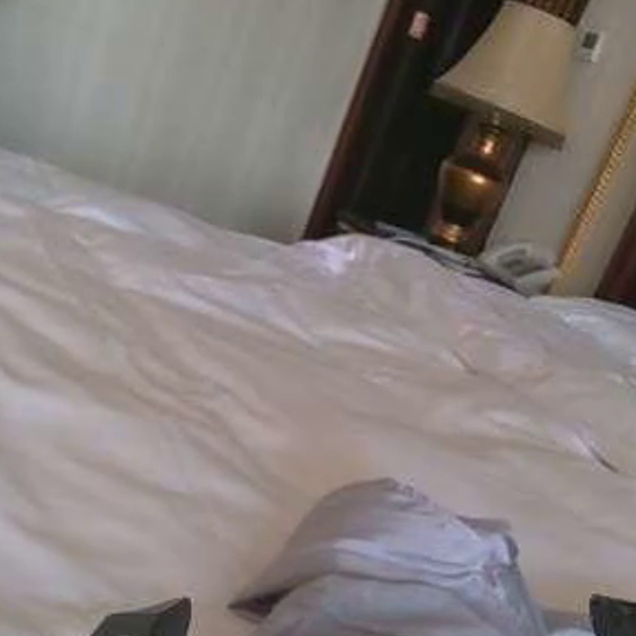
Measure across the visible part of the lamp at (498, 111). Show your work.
Actual span ≈ 57.6 cm
Opposite edges: (439, 181), (572, 26)
Apparent span = √((572 - 439)² + (181 - 26)²) = 204 px
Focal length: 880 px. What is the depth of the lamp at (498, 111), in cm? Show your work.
Depth = focal length · actual span / apparent span = 880 · 57.6 / 204 = 248.5 cm
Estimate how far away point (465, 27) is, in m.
3.68
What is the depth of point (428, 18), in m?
3.66
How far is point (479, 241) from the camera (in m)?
2.85
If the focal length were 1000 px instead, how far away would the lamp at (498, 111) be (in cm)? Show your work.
Depth = focal length · actual span / apparent span = 1000 · 57.6 / 204 = 282.4 cm
